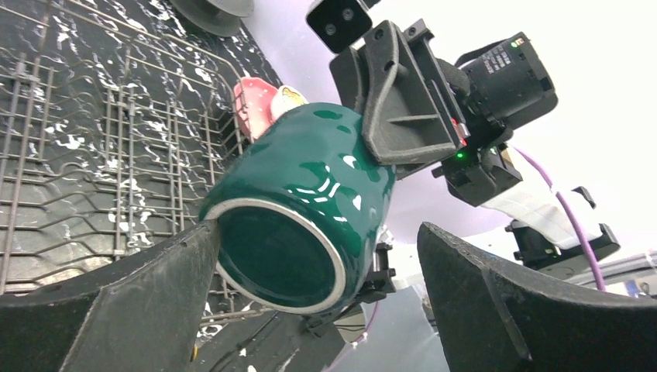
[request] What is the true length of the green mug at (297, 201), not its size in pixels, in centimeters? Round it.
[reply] Approx. 11 centimetres
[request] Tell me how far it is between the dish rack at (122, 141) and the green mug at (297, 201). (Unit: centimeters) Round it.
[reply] Approx. 45 centimetres
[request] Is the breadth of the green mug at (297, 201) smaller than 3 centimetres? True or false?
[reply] False
